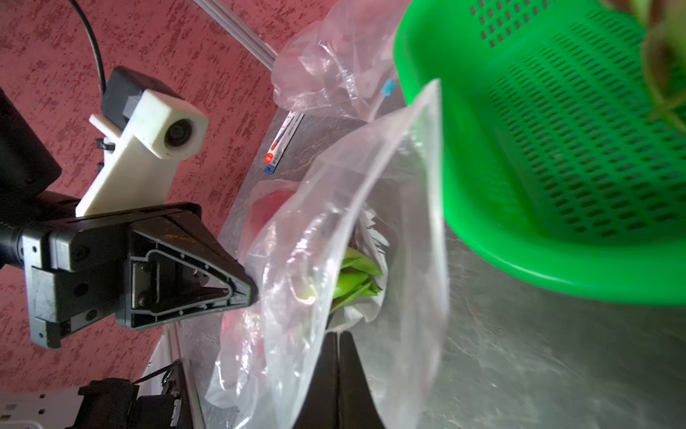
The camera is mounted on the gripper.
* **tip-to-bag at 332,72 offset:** 0.01 metres to the left, 0.10 metres up and 0.31 metres forward
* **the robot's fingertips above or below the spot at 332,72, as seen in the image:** below
